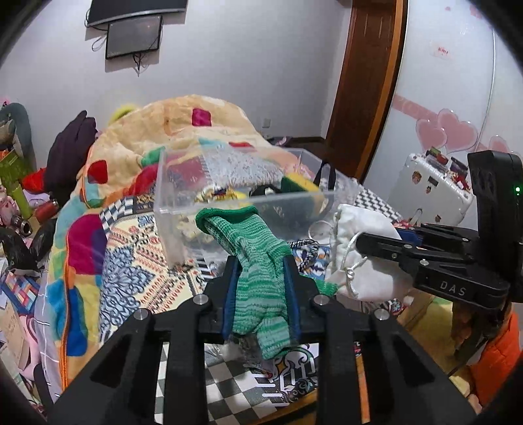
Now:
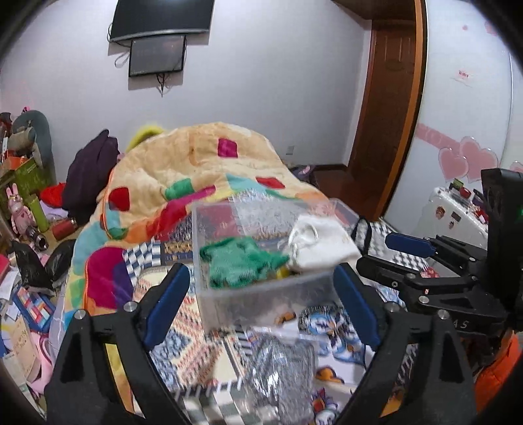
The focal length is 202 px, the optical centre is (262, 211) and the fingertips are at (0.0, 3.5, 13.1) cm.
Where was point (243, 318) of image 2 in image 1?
[206, 253]
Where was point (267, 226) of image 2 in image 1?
[235, 178]
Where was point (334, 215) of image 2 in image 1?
[301, 166]
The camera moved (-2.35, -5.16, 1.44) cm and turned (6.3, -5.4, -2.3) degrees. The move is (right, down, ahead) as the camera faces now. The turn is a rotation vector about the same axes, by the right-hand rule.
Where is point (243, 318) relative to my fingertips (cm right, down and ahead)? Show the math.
Same point in image 1: (206, 253)
Lens distortion: too large to triangulate
Estimated depth ~ 18.5 cm
Right of the camera ~ -2.0 cm
Down from the camera ~ 11.0 cm
From the fingertips = (right, down, depth) - fingertips = (-2.0, 11.0, 18.5) - (0.0, 3.5, 13.1) = (-2.0, 7.5, 5.4) cm
Is that point where the fingertips would close? no
